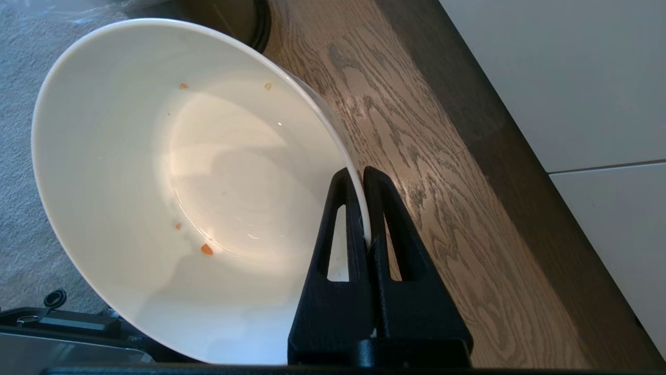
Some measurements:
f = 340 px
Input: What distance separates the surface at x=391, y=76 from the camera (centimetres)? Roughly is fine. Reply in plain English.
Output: The surface at x=391, y=76 lies at roughly 64 cm from the camera.
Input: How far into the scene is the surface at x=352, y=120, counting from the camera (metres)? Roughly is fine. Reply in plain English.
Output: The depth of the surface at x=352, y=120 is 0.64 m.
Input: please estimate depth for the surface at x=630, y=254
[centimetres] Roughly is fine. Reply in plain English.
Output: The camera sees the surface at x=630, y=254 at a depth of 45 cm.
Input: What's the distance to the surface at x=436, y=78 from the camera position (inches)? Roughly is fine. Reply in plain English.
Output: The distance between the lens and the surface at x=436, y=78 is 25 in.
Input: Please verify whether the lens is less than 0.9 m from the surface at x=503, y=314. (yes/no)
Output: Yes
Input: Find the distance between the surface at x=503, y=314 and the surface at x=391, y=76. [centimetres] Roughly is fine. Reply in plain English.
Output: The surface at x=503, y=314 and the surface at x=391, y=76 are 50 cm apart.
